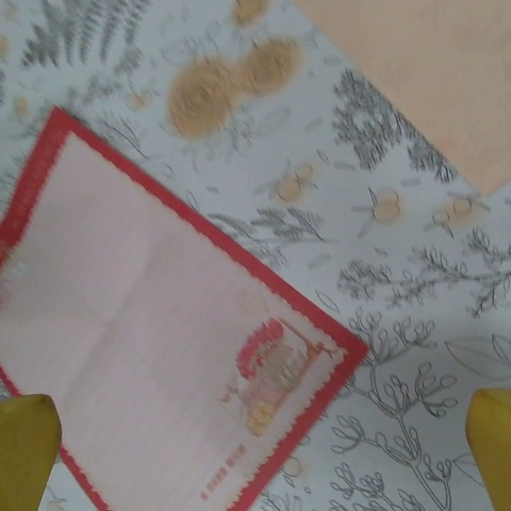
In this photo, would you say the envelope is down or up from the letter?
up
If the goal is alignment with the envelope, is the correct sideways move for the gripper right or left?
right
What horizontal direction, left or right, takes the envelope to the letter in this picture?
left
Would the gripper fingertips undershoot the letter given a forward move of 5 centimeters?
yep
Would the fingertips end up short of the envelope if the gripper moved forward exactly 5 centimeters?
yep
